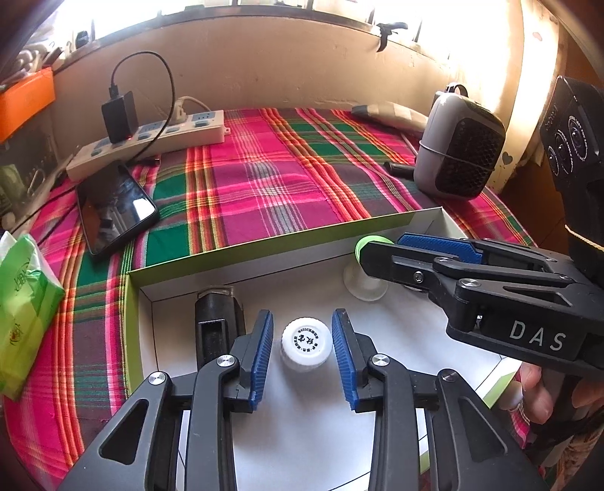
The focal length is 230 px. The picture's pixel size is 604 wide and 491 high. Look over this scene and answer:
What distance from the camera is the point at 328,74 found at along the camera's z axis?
0.369 m

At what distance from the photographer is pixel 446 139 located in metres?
0.185

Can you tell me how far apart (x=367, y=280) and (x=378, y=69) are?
19.83 inches

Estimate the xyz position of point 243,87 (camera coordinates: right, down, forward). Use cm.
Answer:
(-11.0, -32.0, 34.5)

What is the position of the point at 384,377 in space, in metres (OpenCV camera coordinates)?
(0.028, 0.041, 0.069)

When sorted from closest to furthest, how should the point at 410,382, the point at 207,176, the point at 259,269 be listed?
the point at 410,382, the point at 259,269, the point at 207,176

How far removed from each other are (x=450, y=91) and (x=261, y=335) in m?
0.324

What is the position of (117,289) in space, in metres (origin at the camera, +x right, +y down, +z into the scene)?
(-0.133, 0.024, 0.129)

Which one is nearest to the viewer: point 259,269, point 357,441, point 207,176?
point 357,441

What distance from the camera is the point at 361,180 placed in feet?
0.801

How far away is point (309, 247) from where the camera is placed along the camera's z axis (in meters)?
0.149

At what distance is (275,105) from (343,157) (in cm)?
24.2

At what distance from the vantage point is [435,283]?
0.276ft

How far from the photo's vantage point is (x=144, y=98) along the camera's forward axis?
27.9cm

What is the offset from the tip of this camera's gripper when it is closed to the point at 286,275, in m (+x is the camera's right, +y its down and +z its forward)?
(-0.010, -0.022, 0.025)

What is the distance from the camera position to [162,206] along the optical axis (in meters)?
0.182

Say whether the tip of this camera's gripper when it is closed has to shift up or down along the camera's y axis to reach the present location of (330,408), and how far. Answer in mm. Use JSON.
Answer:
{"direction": "down", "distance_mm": 49}

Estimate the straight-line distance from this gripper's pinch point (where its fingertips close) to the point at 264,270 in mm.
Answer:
39

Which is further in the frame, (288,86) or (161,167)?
(288,86)

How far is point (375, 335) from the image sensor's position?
0.452 feet

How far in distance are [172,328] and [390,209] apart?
21.5 centimetres

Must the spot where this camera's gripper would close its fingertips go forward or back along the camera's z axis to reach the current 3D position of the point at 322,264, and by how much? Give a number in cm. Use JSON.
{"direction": "forward", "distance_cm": 3.3}

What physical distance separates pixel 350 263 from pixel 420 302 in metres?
0.062

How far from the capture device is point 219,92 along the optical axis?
0.337m

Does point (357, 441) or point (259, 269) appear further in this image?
point (259, 269)

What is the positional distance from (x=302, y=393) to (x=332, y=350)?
31 millimetres

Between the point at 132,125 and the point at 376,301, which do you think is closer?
the point at 376,301
